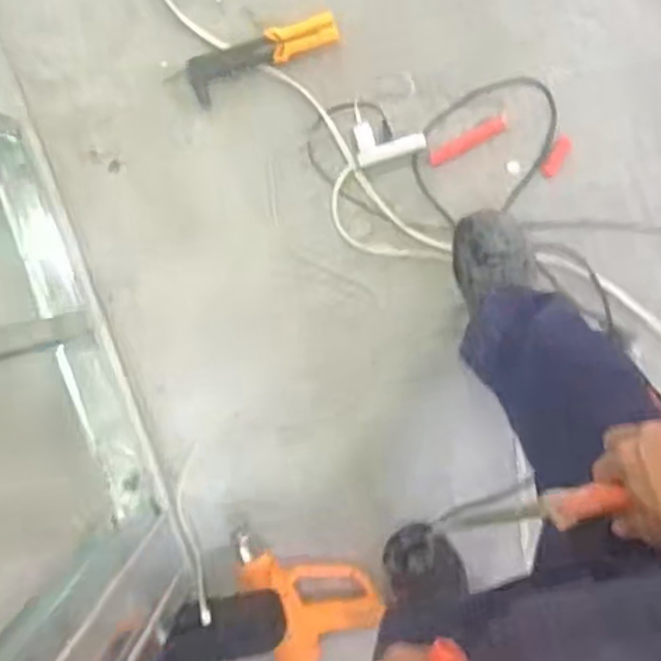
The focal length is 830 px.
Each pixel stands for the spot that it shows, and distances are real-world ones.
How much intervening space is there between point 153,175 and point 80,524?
62.2 cm

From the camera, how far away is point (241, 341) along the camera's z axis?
1.440 metres

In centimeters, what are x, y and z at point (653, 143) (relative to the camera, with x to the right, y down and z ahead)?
(53.2, -31.5, 138.2)

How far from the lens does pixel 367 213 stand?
1.407 metres

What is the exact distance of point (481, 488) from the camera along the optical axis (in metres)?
1.466

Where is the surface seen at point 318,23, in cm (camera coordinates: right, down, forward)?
(-2.1, -51.0, 132.0)

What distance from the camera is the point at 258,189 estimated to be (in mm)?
1402

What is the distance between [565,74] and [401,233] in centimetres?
37.7

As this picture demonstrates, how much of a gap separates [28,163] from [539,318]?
887mm

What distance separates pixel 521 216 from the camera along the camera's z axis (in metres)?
1.394

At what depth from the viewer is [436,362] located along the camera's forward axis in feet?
4.745

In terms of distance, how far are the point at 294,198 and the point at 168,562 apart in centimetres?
63.3

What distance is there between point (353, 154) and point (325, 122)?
0.072 meters

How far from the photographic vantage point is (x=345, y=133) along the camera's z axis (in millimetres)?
1375

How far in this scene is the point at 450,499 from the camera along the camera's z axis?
1471 mm

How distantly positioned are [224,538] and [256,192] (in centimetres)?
58.1

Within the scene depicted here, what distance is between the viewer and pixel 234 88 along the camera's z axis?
136.3 centimetres

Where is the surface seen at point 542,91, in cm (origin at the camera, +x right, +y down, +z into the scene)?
(35.1, -40.2, 136.7)
